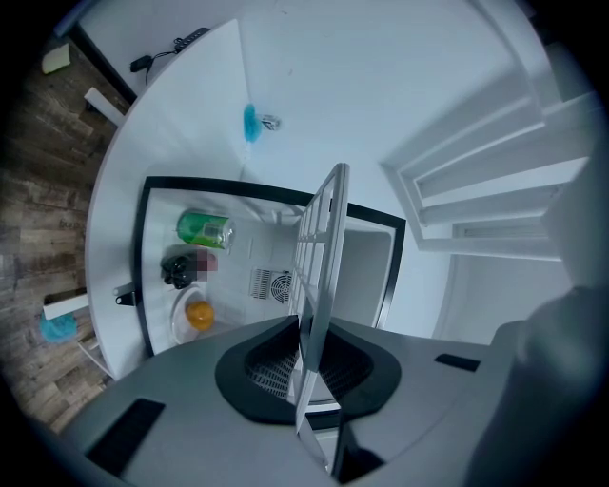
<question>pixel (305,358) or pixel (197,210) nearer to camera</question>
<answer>pixel (305,358)</answer>
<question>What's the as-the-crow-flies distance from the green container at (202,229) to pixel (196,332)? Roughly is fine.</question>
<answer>284 millimeters</answer>
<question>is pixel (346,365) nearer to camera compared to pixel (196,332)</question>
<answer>yes</answer>
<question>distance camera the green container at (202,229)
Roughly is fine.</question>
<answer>226 millimeters</answer>
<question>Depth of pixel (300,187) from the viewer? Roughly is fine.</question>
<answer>691 millimeters</answer>
